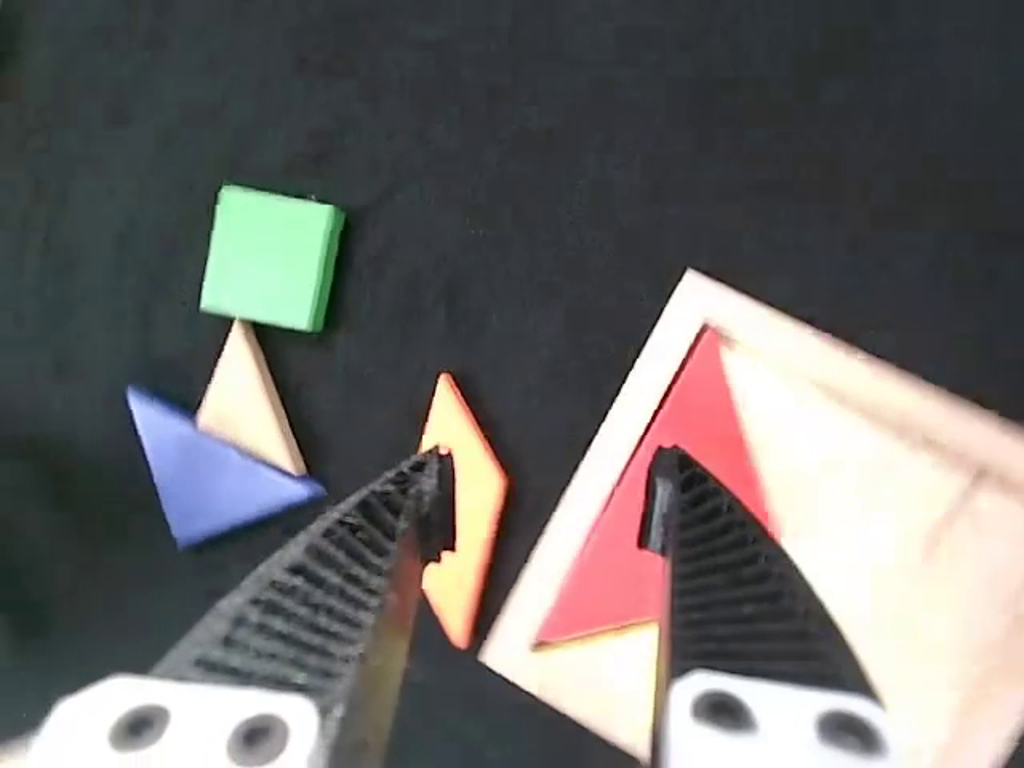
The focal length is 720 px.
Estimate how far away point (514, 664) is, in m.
0.20
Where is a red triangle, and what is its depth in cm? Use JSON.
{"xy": [616, 560], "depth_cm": 19.7}
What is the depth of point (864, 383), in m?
0.18
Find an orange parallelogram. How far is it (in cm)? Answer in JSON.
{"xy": [472, 554], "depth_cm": 20.3}
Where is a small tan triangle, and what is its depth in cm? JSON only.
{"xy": [250, 400], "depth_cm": 21.4}
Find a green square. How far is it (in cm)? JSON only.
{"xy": [272, 256], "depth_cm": 20.5}
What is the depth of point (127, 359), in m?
0.22
